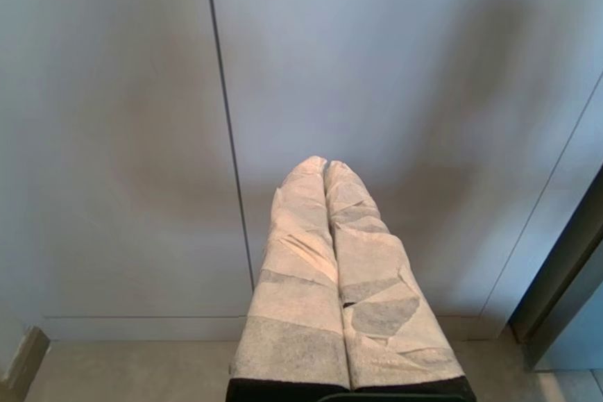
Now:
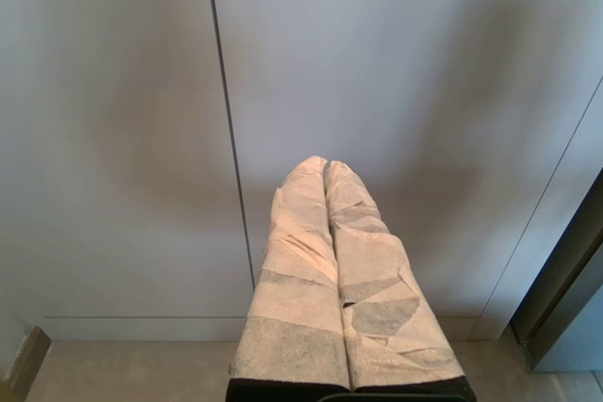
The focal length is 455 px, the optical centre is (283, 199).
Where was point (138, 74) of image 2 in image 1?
[136, 74]
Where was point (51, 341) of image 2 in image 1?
[50, 341]
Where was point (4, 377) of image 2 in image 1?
[3, 377]
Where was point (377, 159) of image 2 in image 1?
[376, 159]
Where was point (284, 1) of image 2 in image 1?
[282, 0]
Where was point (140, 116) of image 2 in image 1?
[139, 116]
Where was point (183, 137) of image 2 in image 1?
[182, 136]
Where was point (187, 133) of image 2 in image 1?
[186, 133]
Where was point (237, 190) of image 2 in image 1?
[236, 190]
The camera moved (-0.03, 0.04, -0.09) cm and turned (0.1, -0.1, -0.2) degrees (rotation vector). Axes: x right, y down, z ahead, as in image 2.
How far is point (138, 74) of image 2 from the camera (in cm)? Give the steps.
Match in image 1: (136, 74)
Lens distortion: small
With the camera's turn undone = (136, 74) rotated by (-0.1, 0.1, 0.2) degrees = (137, 74)
Disparity in x = 137 - 138 = -1 px, too small to triangulate
Estimated depth ~ 53.1 cm
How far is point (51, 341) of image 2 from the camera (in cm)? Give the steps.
Match in image 1: (50, 341)
Lens distortion: small
With the camera's turn undone = (50, 341) rotated by (-0.1, 0.1, 0.2) degrees = (50, 341)
Disparity in x = 50 - 51 = -1 px, too small to triangulate
Estimated depth ~ 98.4 cm
